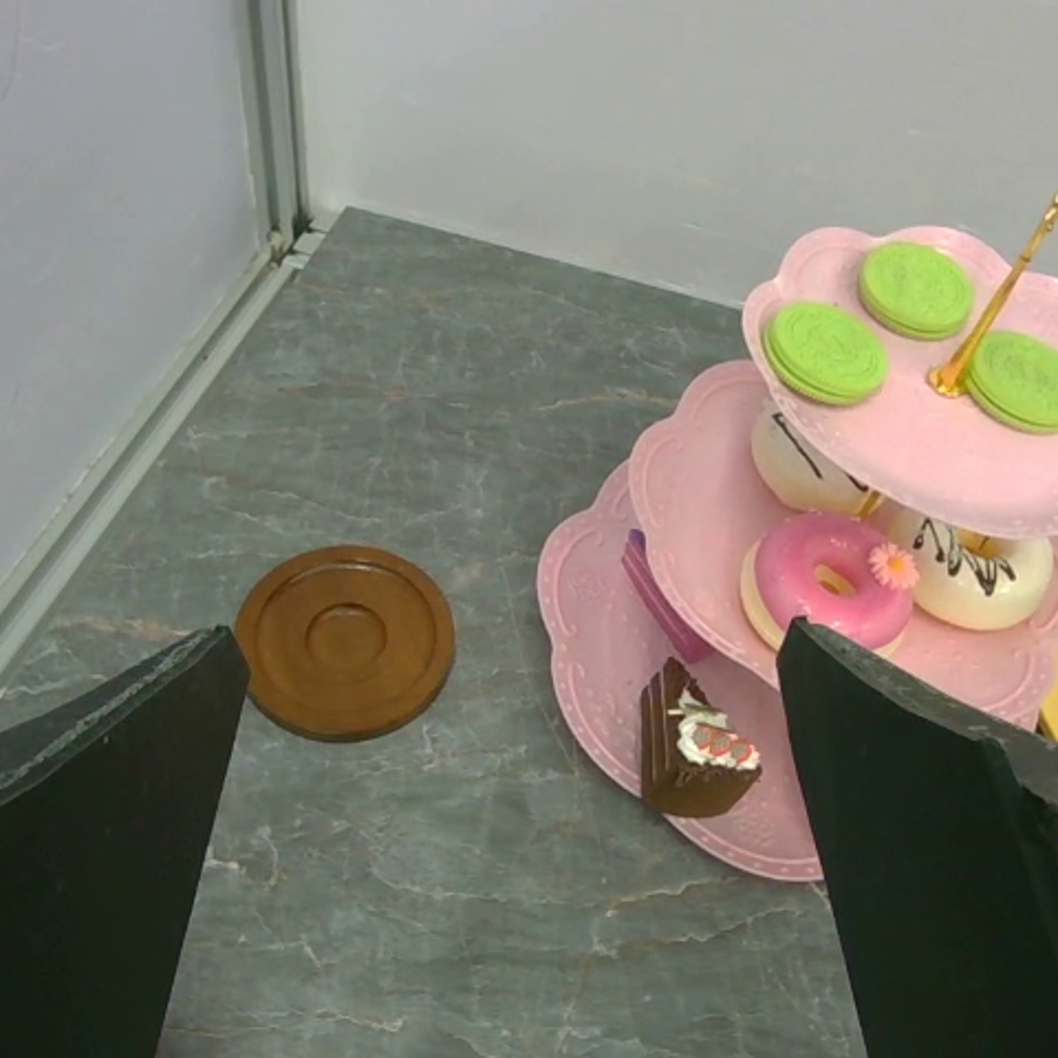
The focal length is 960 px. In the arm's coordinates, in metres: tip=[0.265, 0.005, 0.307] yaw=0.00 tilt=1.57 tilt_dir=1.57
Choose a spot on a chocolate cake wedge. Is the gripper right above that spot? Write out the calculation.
Chocolate cake wedge: at (697, 739)
Spot straight below the gripper: (430, 1050)
Gap right in the picture ≈ 0.108 m
Gap up in the picture ≈ 0.116 m
Picture right, in the arm's axes = (cos(yaw), sin(yaw)) = (cos(0.00), sin(0.00)) = (1.000, 0.000)
Picture up, in the arm's axes = (-sin(yaw), cos(yaw)) = (0.000, 1.000)
Move = gap right × picture right + gap up × picture up = 0.108 × (1.000, 0.000) + 0.116 × (0.000, 1.000) = (0.108, 0.116) m
Goal = tip + move = (0.265, 0.005) + (0.108, 0.116) = (0.373, 0.121) m
Distance to move = √(0.108² + 0.116²) = 0.158 m
Lined up (within 0.02 m)? 0.158 ≥ 0.02, so no
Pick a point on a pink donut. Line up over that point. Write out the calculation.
Pink donut: at (832, 578)
Spot straight below the gripper: (430, 1050)
Gap right in the picture ≈ 0.146 m
Gap up in the picture ≈ 0.148 m
Picture right, in the arm's axes = (cos(yaw), sin(yaw)) = (cos(0.00), sin(0.00)) = (1.000, 0.000)
Picture up, in the arm's axes = (-sin(yaw), cos(yaw)) = (0.000, 1.000)
Move = gap right × picture right + gap up × picture up = 0.146 × (1.000, 0.000) + 0.148 × (0.000, 1.000) = (0.146, 0.148) m
Goal = tip + move = (0.265, 0.005) + (0.146, 0.148) = (0.411, 0.153) m
Distance to move = √(0.146² + 0.148²) = 0.208 m
Lined up before the move (within 0.02 m)? 0.208 ≥ 0.02, so no
